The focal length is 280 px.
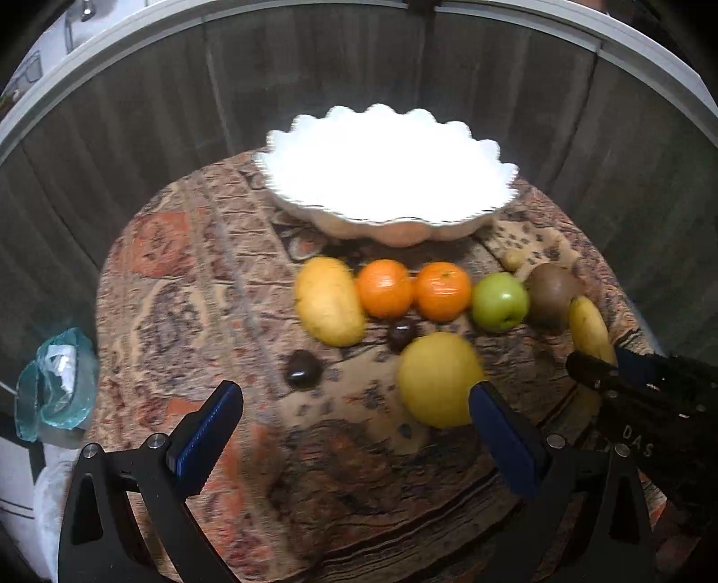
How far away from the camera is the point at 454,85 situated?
40.7 cm

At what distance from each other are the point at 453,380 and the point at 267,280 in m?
0.178

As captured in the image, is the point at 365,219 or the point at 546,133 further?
the point at 546,133

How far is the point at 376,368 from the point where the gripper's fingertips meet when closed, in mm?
68

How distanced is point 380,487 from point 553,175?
498 millimetres

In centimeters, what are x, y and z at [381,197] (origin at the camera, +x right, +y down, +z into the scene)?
(2.9, -12.4, 30.2)

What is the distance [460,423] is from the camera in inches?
5.74

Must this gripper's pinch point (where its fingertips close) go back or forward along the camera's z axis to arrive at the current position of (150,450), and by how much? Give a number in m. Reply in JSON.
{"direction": "back", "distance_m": 0.072}

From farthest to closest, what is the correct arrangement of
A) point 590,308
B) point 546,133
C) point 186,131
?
point 186,131, point 546,133, point 590,308

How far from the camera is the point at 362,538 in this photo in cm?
12.8

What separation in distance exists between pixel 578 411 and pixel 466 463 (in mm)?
116

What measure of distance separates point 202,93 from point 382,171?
358 mm

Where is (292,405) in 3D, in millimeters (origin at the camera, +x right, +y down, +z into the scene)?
(-44, 70, 179)

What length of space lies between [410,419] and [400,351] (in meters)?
0.050

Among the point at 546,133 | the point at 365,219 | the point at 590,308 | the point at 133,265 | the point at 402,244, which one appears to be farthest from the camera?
the point at 546,133

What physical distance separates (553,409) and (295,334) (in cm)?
22.0

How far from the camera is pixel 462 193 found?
0.297 metres

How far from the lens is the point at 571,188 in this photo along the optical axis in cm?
31.8

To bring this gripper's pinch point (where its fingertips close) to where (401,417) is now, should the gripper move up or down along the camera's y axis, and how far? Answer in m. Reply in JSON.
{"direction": "down", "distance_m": 0.042}

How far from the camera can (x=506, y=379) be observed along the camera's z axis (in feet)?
0.617

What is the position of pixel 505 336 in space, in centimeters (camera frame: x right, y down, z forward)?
(12.6, 2.7, 20.8)

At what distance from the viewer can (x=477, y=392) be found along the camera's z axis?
4.07 inches

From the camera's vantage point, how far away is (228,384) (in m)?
0.101

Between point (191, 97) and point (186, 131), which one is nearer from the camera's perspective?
point (191, 97)

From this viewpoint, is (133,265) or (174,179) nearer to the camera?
(133,265)

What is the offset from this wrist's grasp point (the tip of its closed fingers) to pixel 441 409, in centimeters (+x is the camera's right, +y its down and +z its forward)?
(4.9, 2.5, 1.3)

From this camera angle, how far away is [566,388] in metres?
0.177
